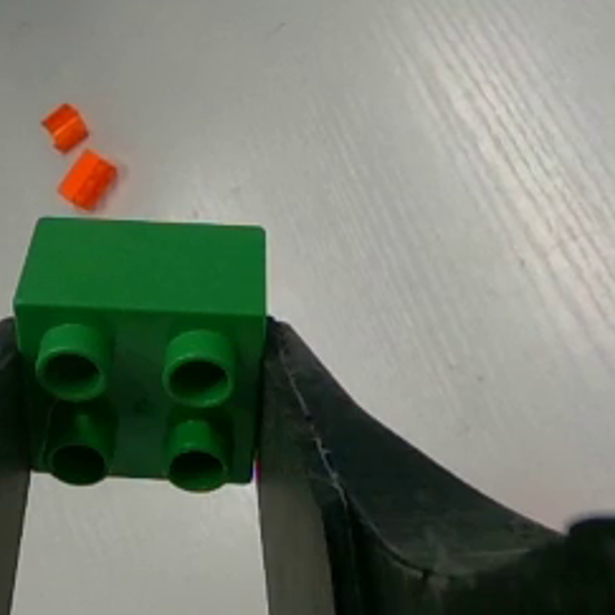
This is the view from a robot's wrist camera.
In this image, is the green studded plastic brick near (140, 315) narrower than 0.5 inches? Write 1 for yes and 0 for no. 0
